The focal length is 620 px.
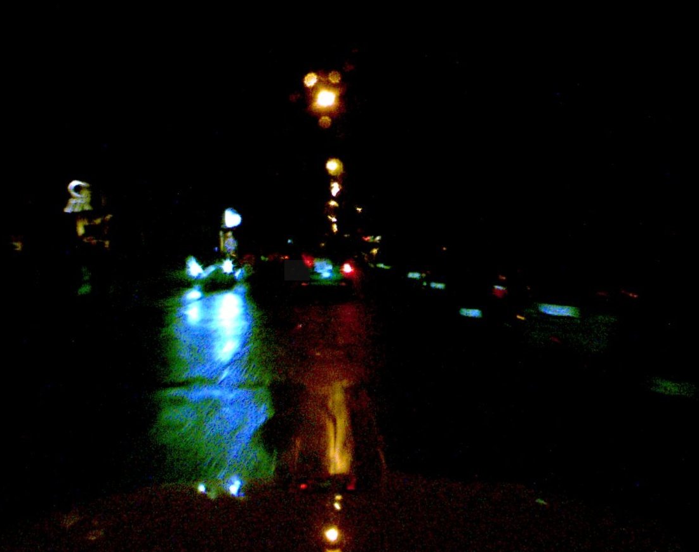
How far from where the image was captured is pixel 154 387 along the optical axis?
23.2 ft

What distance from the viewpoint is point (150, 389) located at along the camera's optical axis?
23.4 feet

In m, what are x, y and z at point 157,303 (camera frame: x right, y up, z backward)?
(-5.43, -0.78, -17.19)

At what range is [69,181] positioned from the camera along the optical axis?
712 inches

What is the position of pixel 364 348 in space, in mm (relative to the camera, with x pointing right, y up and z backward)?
(227, -1096, -9660)

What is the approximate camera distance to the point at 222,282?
25.6m

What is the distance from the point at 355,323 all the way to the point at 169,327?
3.73 meters

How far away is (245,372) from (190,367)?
2.70ft

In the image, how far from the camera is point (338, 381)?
7.65m

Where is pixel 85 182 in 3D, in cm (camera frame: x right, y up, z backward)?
(-790, 274, -1790)

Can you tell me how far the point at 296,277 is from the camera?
1930 cm

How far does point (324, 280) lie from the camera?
1905 cm

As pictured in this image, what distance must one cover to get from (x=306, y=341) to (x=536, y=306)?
4.30m

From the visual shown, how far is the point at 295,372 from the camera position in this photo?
7860mm

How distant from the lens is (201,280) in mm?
25306

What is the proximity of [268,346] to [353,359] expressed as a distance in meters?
1.57

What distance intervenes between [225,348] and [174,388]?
2.25m

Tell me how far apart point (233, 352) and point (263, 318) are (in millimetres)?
4291
